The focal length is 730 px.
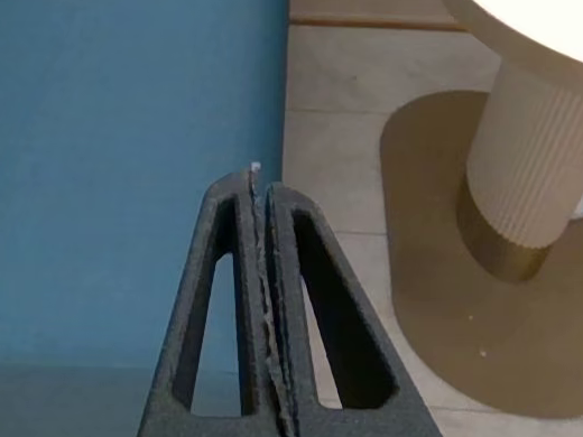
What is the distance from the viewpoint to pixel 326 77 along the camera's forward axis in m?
1.593

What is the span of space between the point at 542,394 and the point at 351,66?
2.667 ft

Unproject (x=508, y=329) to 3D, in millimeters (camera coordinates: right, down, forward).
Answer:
(322, 171, 1175)

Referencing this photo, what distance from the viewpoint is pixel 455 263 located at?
4.109 feet

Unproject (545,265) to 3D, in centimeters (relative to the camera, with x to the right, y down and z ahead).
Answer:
(40.6, 7.7, 127.3)

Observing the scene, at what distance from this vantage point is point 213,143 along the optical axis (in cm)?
74.8

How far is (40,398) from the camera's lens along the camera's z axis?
1.940 ft

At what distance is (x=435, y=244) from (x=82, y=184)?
738mm

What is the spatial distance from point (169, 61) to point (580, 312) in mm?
769

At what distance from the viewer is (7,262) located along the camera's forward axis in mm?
611

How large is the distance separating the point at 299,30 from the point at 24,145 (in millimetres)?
1091

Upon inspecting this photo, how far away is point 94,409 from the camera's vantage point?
608 mm

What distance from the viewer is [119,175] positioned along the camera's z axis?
2.280ft

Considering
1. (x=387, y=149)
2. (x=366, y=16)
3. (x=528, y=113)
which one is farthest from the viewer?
(x=366, y=16)

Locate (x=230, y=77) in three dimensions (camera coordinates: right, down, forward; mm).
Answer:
(-73, -157, 823)

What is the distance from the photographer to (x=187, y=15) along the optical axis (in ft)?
2.965

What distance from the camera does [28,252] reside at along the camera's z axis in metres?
0.619

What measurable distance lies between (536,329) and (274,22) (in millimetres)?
626

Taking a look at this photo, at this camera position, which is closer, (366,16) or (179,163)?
(179,163)

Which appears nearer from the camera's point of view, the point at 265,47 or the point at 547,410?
the point at 265,47

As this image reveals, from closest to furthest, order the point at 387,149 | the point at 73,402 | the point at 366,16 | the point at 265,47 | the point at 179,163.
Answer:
the point at 73,402, the point at 179,163, the point at 265,47, the point at 387,149, the point at 366,16

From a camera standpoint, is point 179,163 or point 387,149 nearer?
point 179,163

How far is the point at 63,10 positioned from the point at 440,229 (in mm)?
730
